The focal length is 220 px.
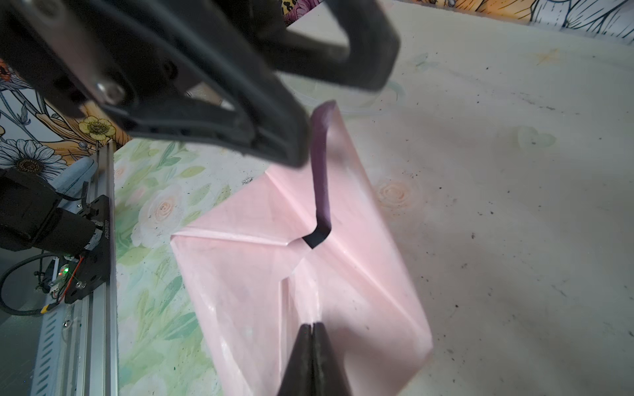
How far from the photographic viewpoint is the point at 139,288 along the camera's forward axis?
0.316 m

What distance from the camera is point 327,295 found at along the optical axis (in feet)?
0.338

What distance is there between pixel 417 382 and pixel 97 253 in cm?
47.9

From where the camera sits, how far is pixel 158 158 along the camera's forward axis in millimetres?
464

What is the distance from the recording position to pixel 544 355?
16.5 cm

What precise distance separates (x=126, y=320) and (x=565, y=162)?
54.0 cm

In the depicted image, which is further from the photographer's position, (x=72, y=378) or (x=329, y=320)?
(x=72, y=378)

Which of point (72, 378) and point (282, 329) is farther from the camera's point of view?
point (72, 378)

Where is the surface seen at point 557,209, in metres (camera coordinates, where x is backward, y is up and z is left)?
(-0.206, 0.001, -0.229)

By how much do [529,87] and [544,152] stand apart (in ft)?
0.328

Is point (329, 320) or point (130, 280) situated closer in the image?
point (329, 320)

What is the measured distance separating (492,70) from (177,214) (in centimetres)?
50.9

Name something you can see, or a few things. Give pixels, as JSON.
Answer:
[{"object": "gift box", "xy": [316, 238]}]

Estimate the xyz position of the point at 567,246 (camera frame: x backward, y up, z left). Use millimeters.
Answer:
(-191, -29, -222)

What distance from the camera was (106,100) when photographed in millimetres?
70

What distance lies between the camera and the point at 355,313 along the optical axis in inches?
3.79

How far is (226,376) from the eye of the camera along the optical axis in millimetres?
103

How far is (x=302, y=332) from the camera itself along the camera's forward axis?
87 millimetres
